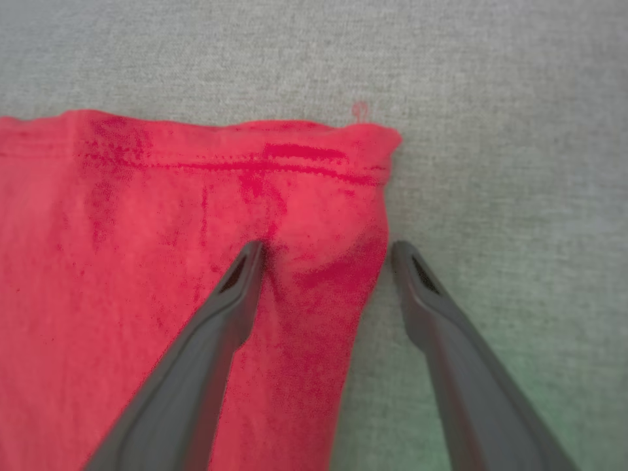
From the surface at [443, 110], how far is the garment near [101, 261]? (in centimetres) 14 centimetres
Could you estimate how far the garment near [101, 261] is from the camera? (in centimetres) 12 centimetres
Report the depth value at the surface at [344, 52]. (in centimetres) 12 centimetres
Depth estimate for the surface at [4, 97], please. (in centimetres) 14 centimetres
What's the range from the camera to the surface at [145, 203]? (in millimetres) 121 millimetres
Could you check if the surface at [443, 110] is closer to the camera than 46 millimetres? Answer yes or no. no
